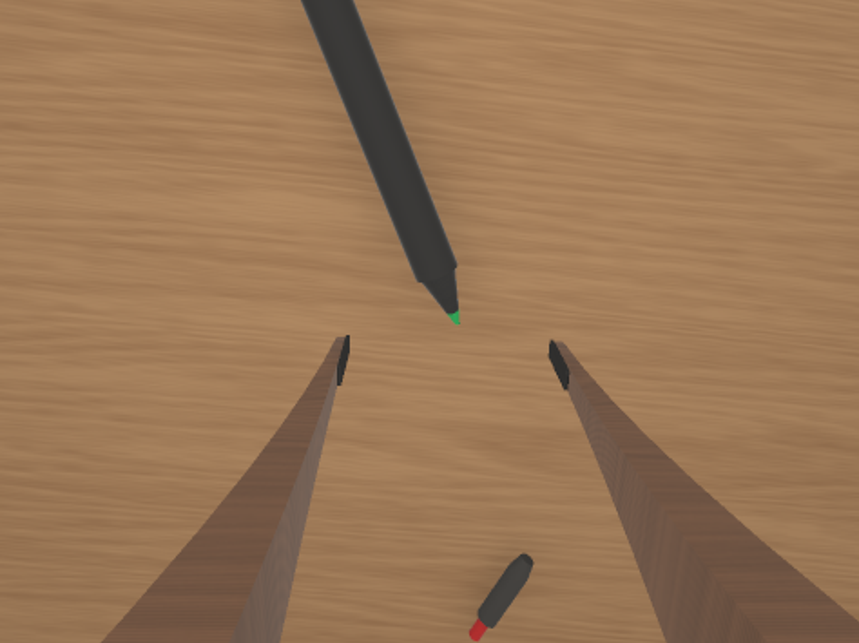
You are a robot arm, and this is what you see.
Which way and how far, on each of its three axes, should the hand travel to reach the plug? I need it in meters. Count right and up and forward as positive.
[+0.026, -0.139, +0.054]
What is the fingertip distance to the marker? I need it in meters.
0.082
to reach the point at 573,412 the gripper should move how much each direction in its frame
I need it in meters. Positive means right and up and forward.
[+0.054, -0.061, +0.067]
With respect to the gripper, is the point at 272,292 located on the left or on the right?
left
